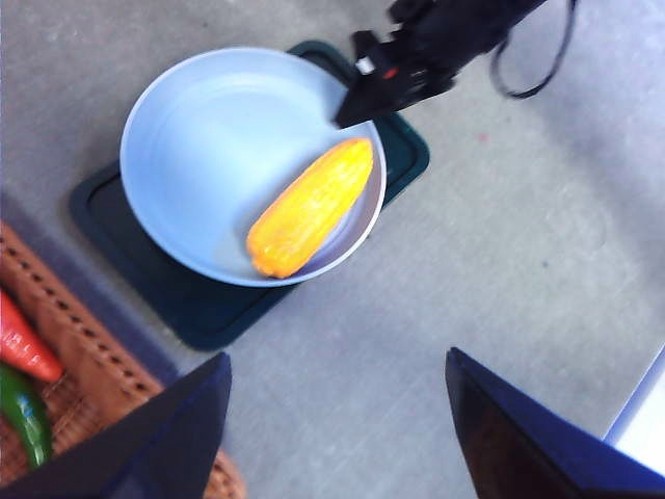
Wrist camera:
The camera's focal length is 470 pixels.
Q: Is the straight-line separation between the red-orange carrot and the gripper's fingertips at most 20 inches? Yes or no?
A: yes
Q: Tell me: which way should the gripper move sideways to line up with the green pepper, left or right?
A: left
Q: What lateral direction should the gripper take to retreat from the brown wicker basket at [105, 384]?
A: right
